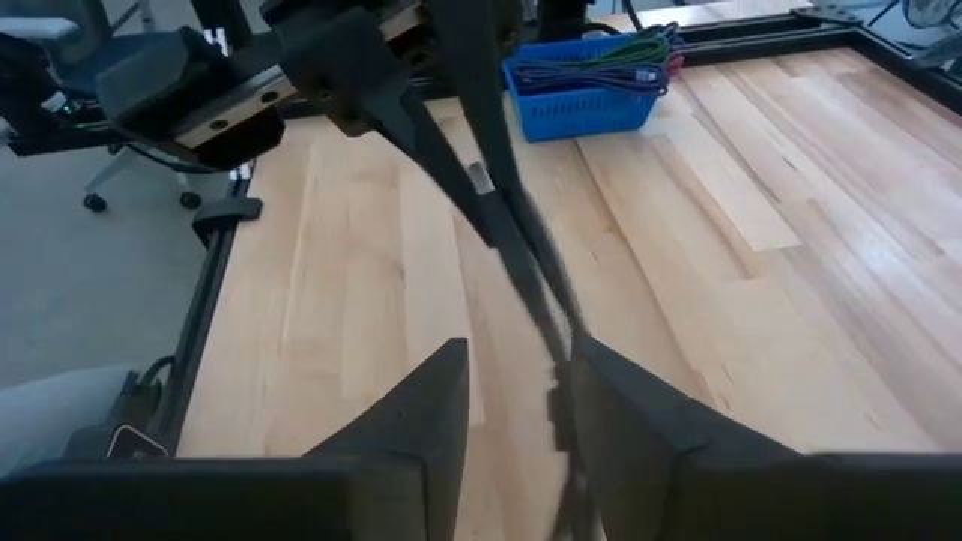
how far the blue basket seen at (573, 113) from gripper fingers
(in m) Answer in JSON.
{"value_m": 0.417}
